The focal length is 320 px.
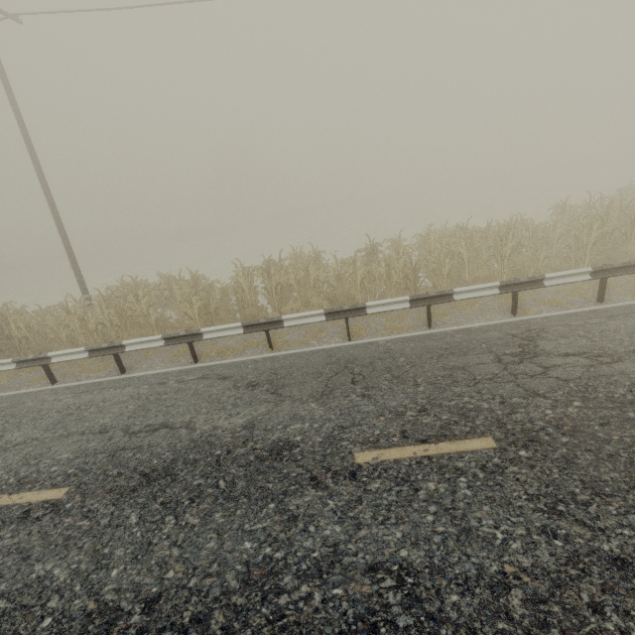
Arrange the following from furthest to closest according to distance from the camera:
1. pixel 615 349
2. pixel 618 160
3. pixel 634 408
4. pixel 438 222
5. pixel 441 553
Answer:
pixel 618 160
pixel 438 222
pixel 615 349
pixel 634 408
pixel 441 553

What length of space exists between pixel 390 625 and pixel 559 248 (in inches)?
513

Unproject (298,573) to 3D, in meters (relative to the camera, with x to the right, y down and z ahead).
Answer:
(-0.18, 2.43, 3.01)

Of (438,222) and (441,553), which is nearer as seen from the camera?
(441,553)

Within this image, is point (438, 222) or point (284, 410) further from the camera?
point (438, 222)

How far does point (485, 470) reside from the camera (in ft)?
12.0

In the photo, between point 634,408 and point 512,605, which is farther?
point 634,408

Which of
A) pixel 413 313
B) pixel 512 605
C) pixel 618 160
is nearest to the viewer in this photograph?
pixel 512 605

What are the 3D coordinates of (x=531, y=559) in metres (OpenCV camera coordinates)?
(1.88, 2.13, 2.80)

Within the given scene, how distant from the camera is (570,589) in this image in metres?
2.57

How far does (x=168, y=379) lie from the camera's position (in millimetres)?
7332

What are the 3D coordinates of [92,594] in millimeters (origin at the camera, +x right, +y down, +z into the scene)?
(-2227, 2748, 3146)

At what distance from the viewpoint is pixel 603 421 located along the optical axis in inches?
159

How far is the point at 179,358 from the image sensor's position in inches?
347

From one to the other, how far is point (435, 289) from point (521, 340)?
450 centimetres

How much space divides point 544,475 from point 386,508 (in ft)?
5.82

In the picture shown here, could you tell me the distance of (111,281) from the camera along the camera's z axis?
2992 cm

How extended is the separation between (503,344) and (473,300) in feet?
9.78

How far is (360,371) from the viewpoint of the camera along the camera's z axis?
6.17m

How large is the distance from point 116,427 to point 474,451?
5901 millimetres

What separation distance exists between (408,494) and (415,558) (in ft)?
2.16
